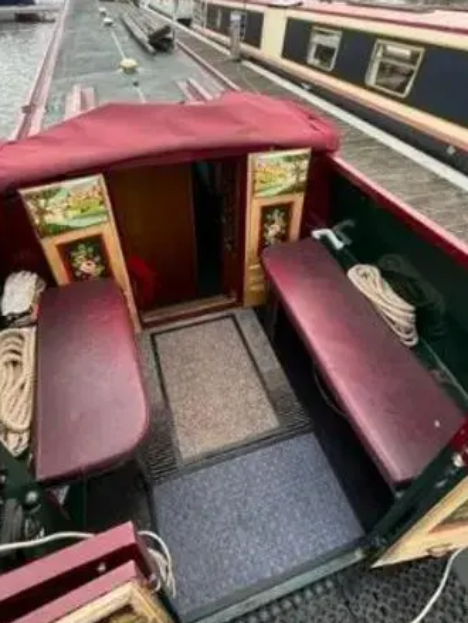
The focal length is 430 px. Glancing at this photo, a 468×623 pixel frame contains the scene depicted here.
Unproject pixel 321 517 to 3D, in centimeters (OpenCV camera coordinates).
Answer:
(56, 130, 286)

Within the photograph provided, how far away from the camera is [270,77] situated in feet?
34.0

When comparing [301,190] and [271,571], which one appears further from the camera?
[301,190]

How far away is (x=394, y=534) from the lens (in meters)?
2.27

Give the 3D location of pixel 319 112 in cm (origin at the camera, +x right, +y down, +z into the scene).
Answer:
(173, -403, 823)

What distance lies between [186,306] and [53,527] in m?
2.34

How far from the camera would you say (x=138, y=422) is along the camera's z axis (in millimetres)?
2486

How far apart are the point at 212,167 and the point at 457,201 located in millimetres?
3276

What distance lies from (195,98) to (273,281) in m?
2.99

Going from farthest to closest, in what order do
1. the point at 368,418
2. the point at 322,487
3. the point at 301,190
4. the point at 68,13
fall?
1. the point at 68,13
2. the point at 301,190
3. the point at 322,487
4. the point at 368,418

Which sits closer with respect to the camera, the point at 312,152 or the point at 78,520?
the point at 78,520

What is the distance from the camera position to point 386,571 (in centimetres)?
258

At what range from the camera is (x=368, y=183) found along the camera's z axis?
3.26 m

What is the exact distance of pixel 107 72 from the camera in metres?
6.82

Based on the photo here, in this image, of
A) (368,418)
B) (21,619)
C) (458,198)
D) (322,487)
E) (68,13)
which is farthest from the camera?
(68,13)

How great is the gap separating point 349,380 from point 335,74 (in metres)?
8.05

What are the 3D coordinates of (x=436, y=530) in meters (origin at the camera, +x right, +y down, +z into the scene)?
(0.94, 1.01, 2.09)

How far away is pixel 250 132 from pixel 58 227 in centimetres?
157

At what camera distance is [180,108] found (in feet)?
10.2

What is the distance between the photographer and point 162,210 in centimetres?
420

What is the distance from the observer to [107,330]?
2993mm

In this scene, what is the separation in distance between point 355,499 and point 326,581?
55 centimetres

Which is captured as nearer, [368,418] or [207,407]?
[368,418]
